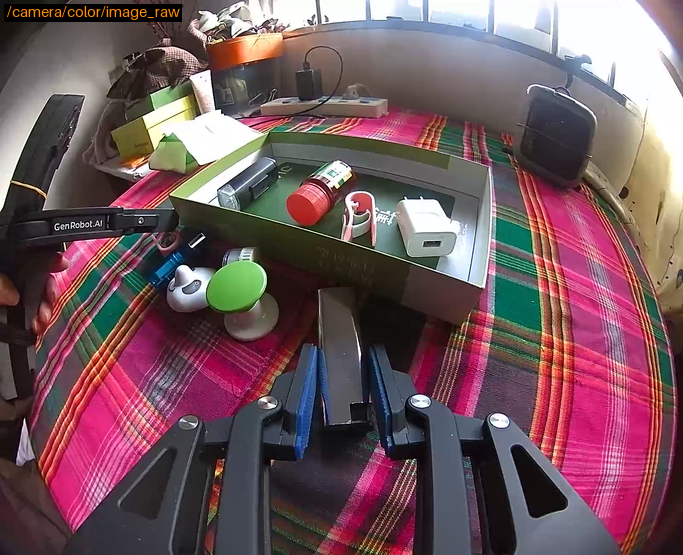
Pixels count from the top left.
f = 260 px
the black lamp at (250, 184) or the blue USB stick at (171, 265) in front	The blue USB stick
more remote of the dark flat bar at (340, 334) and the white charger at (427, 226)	The white charger
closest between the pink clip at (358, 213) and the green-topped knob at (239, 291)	The green-topped knob
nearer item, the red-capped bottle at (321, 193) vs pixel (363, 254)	Pixel (363, 254)
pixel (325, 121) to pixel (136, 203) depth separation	5 inches
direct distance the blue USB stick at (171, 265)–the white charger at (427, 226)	7 inches
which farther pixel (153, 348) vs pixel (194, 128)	Pixel (194, 128)
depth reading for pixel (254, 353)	5 inches
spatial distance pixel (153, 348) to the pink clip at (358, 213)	7 inches
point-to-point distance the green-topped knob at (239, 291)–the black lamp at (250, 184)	5 inches
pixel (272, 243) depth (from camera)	6 inches
